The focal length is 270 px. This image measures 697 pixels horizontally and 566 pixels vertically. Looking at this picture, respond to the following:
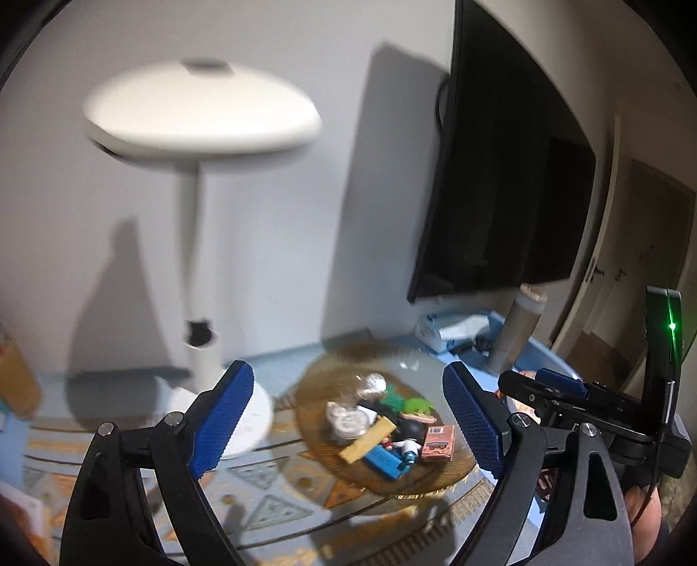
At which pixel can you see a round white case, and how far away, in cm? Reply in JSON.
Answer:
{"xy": [348, 420], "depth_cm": 32.8}

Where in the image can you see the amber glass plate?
[435,483]

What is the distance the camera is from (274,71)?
0.249 meters

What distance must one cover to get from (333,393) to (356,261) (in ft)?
0.717

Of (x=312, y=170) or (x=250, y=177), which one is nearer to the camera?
(x=250, y=177)

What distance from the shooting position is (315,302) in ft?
1.477

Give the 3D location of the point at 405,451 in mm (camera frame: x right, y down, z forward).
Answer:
(80, 216, 307)

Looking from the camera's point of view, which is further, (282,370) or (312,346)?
(312,346)

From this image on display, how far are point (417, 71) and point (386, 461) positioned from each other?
1.924ft

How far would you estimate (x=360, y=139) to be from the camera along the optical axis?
348 millimetres

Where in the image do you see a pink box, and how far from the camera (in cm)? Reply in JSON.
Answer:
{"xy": [438, 441], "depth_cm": 31.4}

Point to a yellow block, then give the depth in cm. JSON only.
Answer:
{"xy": [366, 440], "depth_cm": 30.8}

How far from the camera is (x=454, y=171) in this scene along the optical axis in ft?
1.065

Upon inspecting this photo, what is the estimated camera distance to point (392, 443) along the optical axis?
32.7 cm

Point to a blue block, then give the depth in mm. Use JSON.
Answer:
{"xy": [384, 463], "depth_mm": 288}

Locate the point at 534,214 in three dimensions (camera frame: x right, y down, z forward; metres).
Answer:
(0.428, -0.172, 0.477)

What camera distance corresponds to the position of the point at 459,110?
28.0 centimetres

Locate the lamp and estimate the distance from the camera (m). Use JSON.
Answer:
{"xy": [196, 261], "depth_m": 0.259}

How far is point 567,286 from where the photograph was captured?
4.333ft

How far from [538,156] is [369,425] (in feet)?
1.965

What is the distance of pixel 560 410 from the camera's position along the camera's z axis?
0.358ft

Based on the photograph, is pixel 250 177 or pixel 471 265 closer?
pixel 250 177

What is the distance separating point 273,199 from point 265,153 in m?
0.236
